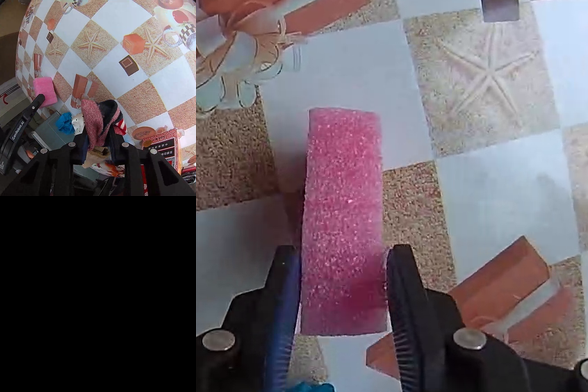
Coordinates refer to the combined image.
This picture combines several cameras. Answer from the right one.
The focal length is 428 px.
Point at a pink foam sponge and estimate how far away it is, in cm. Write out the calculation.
Location: (341, 213)
Endpoints: (343, 108), (343, 336)
Span in pixels = 336 - 108 = 228 px
True span: about 7.4 cm
Depth = focal length * true span / span in pixels = 428 * 7.4 / 228 = 13.9 cm
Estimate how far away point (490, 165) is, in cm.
18.1
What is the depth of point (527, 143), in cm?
18.2
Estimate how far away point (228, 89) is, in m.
0.176
